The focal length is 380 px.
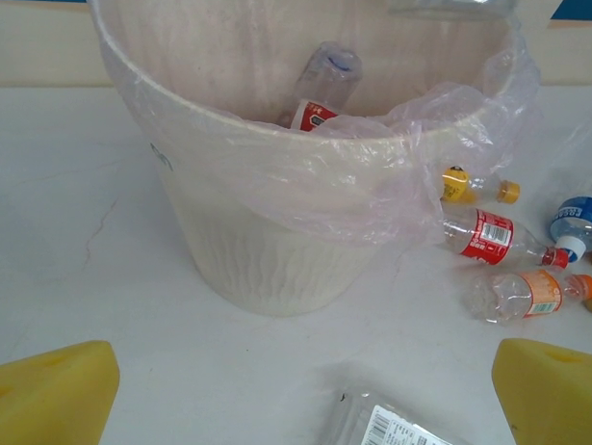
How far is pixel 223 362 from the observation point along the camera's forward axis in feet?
1.288

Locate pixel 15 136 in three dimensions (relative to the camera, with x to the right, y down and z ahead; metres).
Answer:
(-0.388, -0.120, 0.521)

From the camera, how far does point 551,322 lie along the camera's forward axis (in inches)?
18.00

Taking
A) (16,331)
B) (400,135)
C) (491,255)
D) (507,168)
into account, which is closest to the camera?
(400,135)

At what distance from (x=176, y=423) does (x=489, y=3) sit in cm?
43.4

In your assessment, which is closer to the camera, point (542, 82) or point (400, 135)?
point (400, 135)

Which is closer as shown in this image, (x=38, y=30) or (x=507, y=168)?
(x=38, y=30)

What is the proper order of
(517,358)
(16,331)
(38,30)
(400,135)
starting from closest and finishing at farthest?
(517,358)
(400,135)
(16,331)
(38,30)

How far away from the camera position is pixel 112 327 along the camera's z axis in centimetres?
39.9

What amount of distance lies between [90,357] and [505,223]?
1.561 ft

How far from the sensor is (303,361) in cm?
40.2

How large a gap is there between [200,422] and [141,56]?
32.5cm

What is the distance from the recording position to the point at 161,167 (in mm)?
252

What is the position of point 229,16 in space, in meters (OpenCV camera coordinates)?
(-0.062, -0.191, 0.348)

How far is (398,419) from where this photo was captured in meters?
0.335

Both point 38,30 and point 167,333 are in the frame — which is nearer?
point 167,333

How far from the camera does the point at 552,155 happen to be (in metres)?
0.620

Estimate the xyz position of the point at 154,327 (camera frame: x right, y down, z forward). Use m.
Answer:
(-0.150, 0.112, 0.403)

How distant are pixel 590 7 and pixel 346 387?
70.9 cm

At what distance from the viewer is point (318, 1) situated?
13.92 inches

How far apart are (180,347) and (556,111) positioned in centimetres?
75.0

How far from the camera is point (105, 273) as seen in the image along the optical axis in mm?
430

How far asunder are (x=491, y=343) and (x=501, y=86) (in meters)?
0.337
